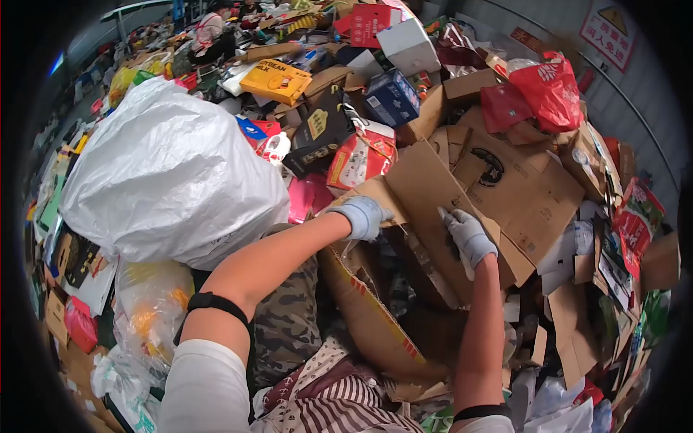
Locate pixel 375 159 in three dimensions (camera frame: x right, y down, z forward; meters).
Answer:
(0.065, -0.249, 0.896)

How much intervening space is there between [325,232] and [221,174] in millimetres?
313

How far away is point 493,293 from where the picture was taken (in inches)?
11.88

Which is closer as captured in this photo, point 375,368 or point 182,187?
point 182,187

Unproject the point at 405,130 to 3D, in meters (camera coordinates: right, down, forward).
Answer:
(0.235, -0.457, 1.056)

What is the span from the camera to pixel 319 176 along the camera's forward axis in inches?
43.49

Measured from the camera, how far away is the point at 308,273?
421 mm

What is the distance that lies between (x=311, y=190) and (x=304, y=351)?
77.6 centimetres

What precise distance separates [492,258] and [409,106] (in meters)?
0.810

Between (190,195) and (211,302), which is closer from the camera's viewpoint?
(211,302)

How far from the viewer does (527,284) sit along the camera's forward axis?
0.911 m

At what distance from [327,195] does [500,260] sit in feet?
2.667

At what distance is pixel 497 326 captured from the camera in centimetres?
27.8

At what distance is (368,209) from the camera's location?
0.399 m

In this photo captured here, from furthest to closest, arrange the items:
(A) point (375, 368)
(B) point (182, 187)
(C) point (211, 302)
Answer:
(A) point (375, 368) → (B) point (182, 187) → (C) point (211, 302)

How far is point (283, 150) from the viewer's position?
3.406 feet

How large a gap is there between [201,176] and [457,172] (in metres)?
1.064

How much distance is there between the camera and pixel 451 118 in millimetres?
1203

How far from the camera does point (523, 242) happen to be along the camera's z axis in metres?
0.869

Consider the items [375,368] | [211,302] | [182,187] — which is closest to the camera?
[211,302]

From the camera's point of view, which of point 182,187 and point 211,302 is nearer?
point 211,302

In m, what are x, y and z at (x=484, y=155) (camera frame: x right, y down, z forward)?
(0.635, -0.327, 0.970)

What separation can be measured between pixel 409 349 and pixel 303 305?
0.225 m
